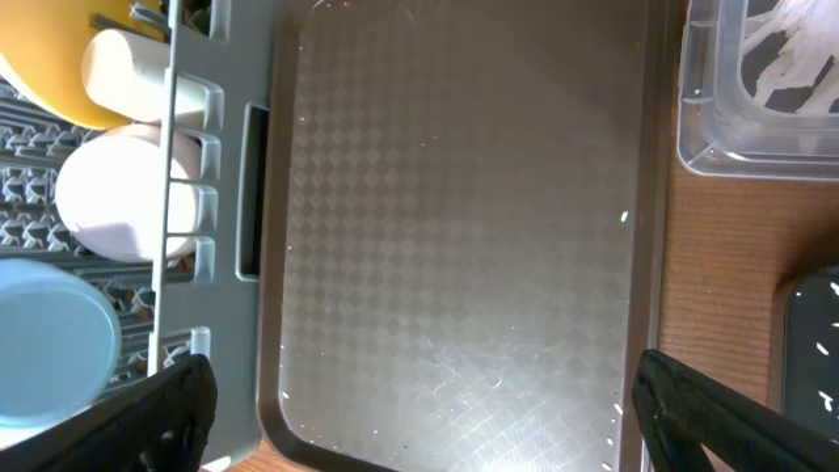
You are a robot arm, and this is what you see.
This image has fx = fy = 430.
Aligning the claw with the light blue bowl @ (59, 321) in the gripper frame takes 274 millimetres to the left and 124 millimetres down.
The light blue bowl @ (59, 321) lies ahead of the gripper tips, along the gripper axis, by 192 millimetres.
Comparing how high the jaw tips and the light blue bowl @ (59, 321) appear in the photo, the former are lower.
